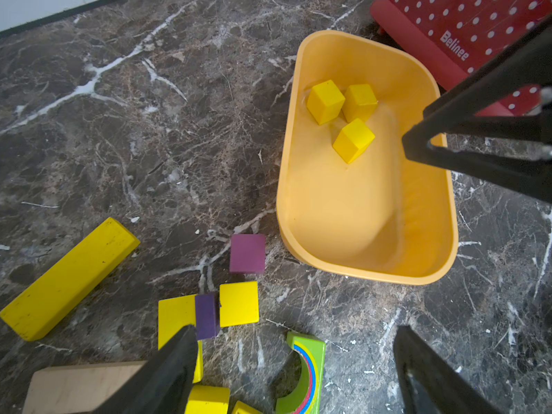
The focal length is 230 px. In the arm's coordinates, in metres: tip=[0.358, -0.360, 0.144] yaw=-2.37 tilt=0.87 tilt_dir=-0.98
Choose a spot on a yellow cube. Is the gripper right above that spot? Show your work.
Yellow cube: pixel (327, 98)
Spot straight below the gripper: (267, 320)
Error right in the picture ≈ 0.056 m
Error up in the picture ≈ 0.218 m
Picture right, in the arm's axes = (cos(yaw), sin(yaw)) = (cos(-2.37), sin(-2.37)) = (-0.717, -0.697)
Picture up, in the arm's axes = (-sin(yaw), cos(yaw)) = (0.697, -0.717)
Move = error right * picture right + error up * picture up = 0.056 * (-0.717, -0.697) + 0.218 * (0.697, -0.717) = (0.112, -0.195) m
New position = tip + move = (0.358, -0.360) + (0.112, -0.195) = (0.470, -0.555) m
Length of the move = sqrt(0.112^2 + (-0.195)^2) = 0.225 m
Lined up (within 0.02 m)? 0.225 >= 0.02, so no
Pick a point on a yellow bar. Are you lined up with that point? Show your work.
Yellow bar: pixel (58, 291)
Spot straight below the gripper: (267, 320)
Error right in the picture ≈ -0.162 m
Error up in the picture ≈ 0.023 m
Picture right, in the arm's axes = (cos(yaw), sin(yaw)) = (cos(-2.37), sin(-2.37)) = (-0.717, -0.697)
Picture up, in the arm's axes = (-sin(yaw), cos(yaw)) = (0.697, -0.717)
Move = error right * picture right + error up * picture up = -0.162 * (-0.717, -0.697) + 0.023 * (0.697, -0.717) = (0.132, 0.096) m
New position = tip + move = (0.358, -0.360) + (0.132, 0.096) = (0.490, -0.264) m
Length of the move = sqrt(0.132^2 + 0.096^2) = 0.163 m
Lined up (within 0.02 m)? 0.163 >= 0.02, so no
